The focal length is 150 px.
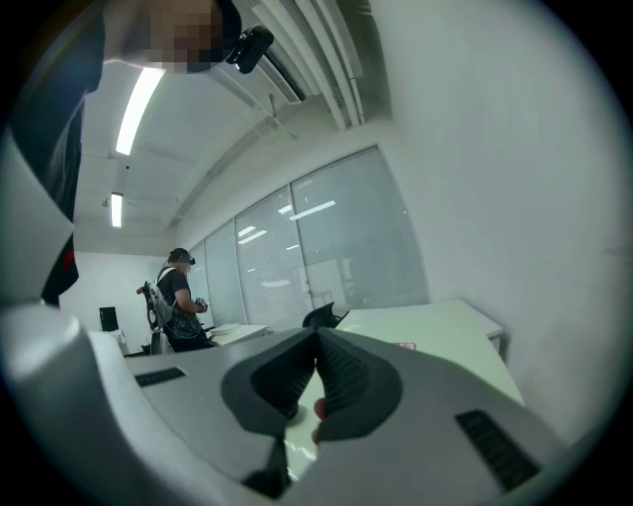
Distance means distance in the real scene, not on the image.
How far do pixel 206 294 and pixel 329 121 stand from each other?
347.4 centimetres

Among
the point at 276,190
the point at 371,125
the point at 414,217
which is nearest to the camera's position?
the point at 414,217

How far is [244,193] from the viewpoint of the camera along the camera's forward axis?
6.721 ft

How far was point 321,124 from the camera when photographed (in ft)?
5.100

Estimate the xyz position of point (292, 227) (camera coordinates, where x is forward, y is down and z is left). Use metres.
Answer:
(1.633, -0.282, 0.274)

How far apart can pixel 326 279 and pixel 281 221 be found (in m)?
0.856

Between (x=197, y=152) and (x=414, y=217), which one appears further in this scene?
(x=197, y=152)

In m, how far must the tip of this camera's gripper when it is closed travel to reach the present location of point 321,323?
0.918

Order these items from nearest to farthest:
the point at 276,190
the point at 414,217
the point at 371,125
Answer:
the point at 414,217
the point at 371,125
the point at 276,190

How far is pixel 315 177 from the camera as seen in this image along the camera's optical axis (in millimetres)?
1553

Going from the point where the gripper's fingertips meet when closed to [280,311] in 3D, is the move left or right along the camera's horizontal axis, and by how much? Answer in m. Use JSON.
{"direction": "left", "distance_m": 0.416}

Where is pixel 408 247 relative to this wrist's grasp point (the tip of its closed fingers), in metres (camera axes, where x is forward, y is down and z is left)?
(1.018, -0.099, -0.774)

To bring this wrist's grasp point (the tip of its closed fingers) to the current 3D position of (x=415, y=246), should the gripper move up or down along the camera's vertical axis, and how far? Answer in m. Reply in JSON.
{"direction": "up", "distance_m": 0.107}

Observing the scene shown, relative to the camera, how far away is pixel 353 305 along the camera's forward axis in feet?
4.258

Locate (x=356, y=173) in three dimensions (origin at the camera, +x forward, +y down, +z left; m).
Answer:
(1.354, -0.794, -0.396)

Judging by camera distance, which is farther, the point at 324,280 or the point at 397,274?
the point at 324,280

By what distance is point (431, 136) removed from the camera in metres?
0.997

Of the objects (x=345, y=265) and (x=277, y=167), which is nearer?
(x=345, y=265)

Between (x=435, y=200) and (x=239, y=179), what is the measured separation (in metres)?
2.648

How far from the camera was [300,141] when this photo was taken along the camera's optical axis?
5.487 ft

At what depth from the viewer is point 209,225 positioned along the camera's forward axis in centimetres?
248.6

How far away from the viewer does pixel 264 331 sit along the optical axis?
1.621 meters

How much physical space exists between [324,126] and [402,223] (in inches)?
59.55

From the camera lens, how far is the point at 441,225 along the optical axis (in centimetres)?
98.1

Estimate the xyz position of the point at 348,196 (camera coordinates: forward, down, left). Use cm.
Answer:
(137.8, -55.4, -30.9)

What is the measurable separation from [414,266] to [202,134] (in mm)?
3152

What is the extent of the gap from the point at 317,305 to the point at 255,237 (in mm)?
1182
